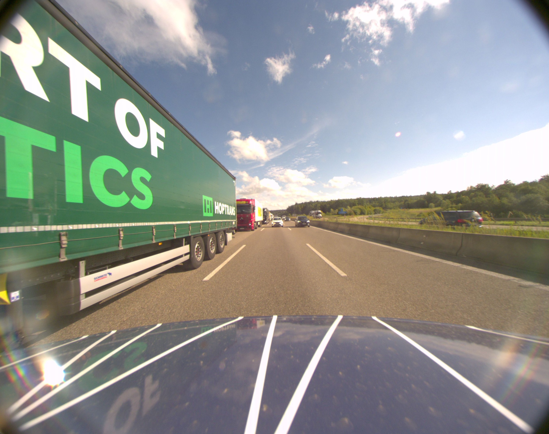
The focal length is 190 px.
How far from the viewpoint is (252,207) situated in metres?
22.4

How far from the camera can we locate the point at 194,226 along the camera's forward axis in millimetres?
5857

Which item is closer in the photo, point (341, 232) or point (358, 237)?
point (358, 237)

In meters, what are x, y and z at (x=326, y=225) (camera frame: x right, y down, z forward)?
(6.84, 0.82, 25.89)

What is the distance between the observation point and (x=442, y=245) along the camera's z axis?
770cm

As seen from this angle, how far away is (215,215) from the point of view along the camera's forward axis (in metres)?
7.64

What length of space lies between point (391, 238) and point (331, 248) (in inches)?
162

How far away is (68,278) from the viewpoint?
2.71 metres

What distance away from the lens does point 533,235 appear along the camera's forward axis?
20.4ft

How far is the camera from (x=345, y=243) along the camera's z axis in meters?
11.6

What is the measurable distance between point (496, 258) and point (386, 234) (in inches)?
235

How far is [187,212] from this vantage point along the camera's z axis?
5280mm

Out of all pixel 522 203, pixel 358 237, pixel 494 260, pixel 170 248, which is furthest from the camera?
pixel 522 203

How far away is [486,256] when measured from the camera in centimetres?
605

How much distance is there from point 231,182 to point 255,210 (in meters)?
12.1

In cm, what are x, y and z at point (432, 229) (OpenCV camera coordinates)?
(834, 55, 1024)

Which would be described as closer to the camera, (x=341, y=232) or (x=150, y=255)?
(x=150, y=255)

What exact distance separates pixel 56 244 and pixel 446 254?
10.4 meters

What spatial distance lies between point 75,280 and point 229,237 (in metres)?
7.14

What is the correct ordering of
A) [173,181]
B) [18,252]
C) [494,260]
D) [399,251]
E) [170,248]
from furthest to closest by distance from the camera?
1. [399,251]
2. [494,260]
3. [170,248]
4. [173,181]
5. [18,252]

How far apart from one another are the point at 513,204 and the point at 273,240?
11706 cm

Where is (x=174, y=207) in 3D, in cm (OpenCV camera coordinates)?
(-239, -26, 458)
